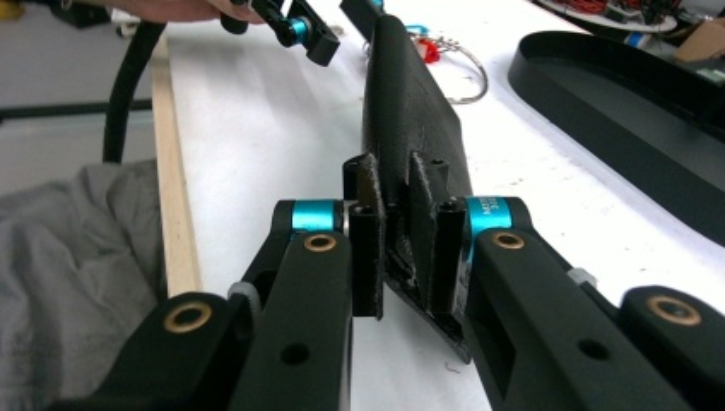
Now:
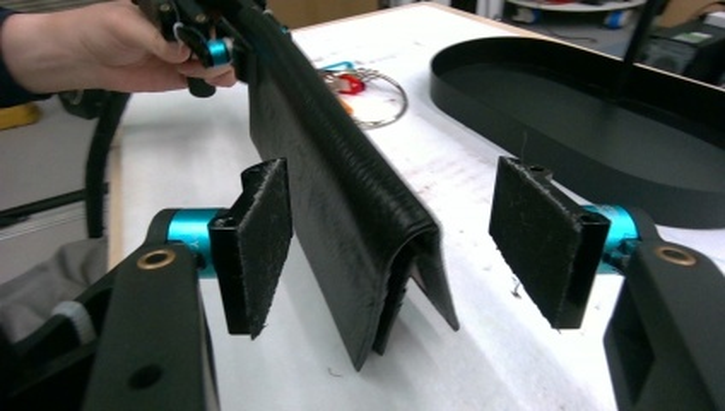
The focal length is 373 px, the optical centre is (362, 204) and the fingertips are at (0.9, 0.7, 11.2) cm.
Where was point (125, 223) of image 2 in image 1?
[185, 158]
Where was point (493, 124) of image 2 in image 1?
[585, 124]
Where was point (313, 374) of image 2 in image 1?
[427, 365]
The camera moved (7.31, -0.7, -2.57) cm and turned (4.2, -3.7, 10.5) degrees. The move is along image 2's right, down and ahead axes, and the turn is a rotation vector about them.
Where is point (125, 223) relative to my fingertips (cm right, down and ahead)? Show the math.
In image 1: (185, 158)
Lens distortion: small
Corrected for the turn = (185, 158) rotated by (-4.2, 3.7, -10.5) degrees = (211, 216)
Shift in x = 211 - 125 = 86 px
Pixels from centre = 211 - 362 = -151 px
Depth = (focal length * move right - pixels from centre * move ahead) / shift = (373 * 7.31 - (-151) * (-2.57)) / 86 = (2726.63 - 388.07) / 86 = 2338.56 / 86 = 27.2 cm
Right of the camera = (x - centre x) * depth / focal length = (125 - 362) * 27.2 / 373 = -17.3 cm
Down from the camera = (y - centre y) * depth / focal length = (223 - 204) * 27.2 / 373 = 1.4 cm
Offset = (right, down, depth) - fingertips = (-17.3, 1.4, 27.2) - (0.9, 0.7, 11.2) = (-18.2, 0.7, 16.0) cm
Would closing now pinch that exact spot? no
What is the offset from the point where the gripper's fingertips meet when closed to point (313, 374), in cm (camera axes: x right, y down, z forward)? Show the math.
In image 1: (427, 365)
Lens distortion: small
Corrected for the turn = (427, 365) rotated by (-4.2, 3.7, -10.5) degrees = (487, 384)
Shift in x = 487 - 313 = 174 px
Pixels from centre = 487 - 362 = 125 px
Depth = (focal length * move right - pixels from centre * move ahead) / shift = (373 * 7.31 - 125 * (-2.57)) / 174 = (2726.63 - (-321.25)) / 174 = 3047.88 / 174 = 17.5 cm
Right of the camera = (x - centre x) * depth / focal length = (313 - 362) * 17.5 / 373 = -2.3 cm
Down from the camera = (y - centre y) * depth / focal length = (374 - 204) * 17.5 / 373 = 8.0 cm
Offset = (right, down, depth) - fingertips = (-2.3, 8.0, 17.5) - (0.9, 0.7, 11.2) = (-3.2, 7.3, 6.3) cm
Would closing now pinch that exact spot? no
